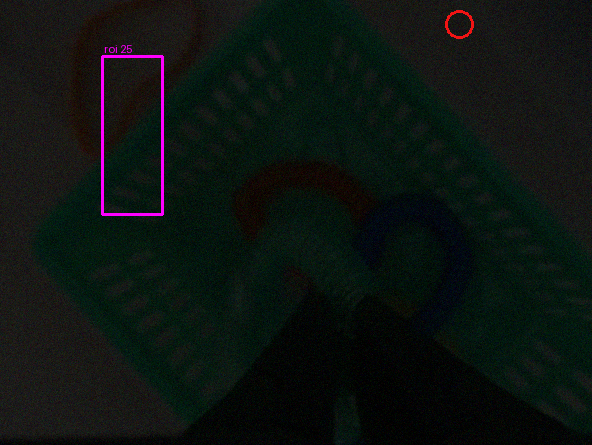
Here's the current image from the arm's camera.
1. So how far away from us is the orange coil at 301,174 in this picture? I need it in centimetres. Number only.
20.2
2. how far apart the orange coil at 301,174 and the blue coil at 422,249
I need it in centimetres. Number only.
5.2
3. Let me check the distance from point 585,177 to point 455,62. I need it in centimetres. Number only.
6.4
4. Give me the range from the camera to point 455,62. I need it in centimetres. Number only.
20.5
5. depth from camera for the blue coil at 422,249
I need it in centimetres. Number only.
20.4
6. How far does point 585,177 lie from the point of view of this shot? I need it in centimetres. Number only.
20.3
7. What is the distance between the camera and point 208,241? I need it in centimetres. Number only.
21.1
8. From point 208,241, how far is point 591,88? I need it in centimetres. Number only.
15.2
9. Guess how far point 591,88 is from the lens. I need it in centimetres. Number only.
20.2
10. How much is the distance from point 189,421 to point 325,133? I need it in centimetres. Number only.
11.0
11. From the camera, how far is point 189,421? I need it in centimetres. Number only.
15.7
